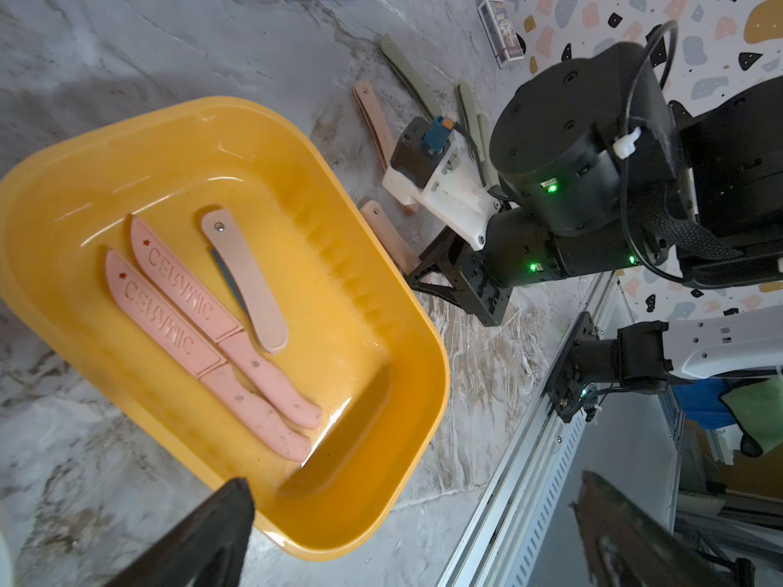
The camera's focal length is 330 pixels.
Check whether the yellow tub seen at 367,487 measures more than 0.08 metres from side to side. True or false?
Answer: True
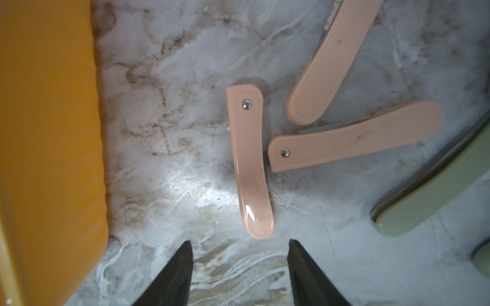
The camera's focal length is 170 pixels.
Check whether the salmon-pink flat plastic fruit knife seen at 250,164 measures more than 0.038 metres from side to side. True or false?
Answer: False
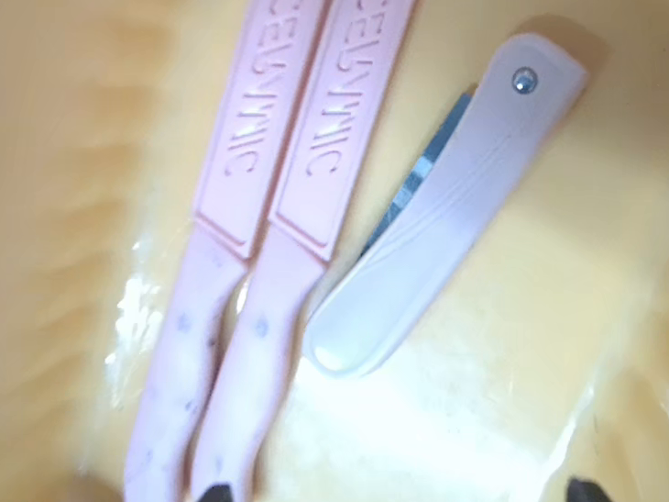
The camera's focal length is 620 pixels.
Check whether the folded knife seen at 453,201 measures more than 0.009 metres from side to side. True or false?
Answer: True
